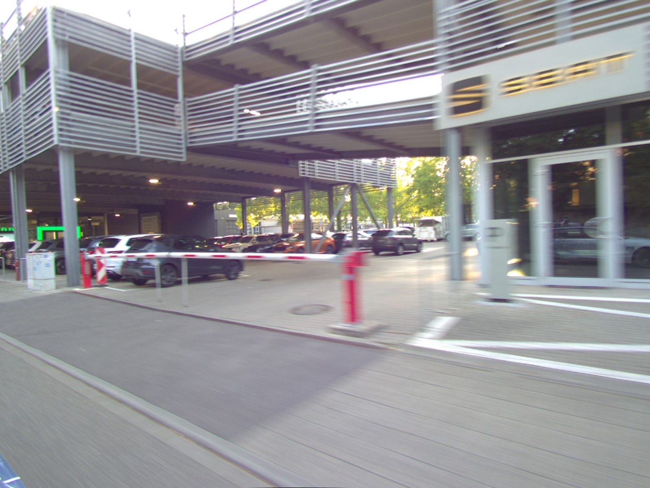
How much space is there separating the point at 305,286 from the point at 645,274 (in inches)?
268

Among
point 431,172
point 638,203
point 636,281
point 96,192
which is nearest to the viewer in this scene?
point 636,281

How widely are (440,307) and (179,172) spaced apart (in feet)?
59.2

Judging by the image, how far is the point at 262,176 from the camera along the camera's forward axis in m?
26.1

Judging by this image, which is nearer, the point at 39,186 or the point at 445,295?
the point at 445,295

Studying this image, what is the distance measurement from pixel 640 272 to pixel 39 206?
131ft

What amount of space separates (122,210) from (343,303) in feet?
135

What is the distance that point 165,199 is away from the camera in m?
31.7

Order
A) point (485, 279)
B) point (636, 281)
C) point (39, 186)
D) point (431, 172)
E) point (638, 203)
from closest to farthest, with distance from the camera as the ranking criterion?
point (636, 281)
point (485, 279)
point (638, 203)
point (39, 186)
point (431, 172)

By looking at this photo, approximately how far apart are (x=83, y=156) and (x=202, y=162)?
564 centimetres

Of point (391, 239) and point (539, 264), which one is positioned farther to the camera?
point (391, 239)

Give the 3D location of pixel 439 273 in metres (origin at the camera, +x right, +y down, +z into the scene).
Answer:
(3.31, 0.82, 12.00)

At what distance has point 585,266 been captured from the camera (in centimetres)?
832

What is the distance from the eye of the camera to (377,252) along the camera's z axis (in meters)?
25.4

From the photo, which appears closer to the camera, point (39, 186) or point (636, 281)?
point (636, 281)

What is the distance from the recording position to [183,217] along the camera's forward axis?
38.7 m

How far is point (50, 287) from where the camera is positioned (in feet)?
38.5

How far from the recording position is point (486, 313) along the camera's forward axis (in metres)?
6.31

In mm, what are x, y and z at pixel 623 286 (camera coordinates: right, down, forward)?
(5204, 729, 7429)

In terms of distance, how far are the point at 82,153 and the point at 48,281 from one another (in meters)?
7.24

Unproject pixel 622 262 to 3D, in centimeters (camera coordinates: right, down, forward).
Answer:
(520, 30, 745)

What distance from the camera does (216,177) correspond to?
2319 cm

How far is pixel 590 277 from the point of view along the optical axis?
764cm
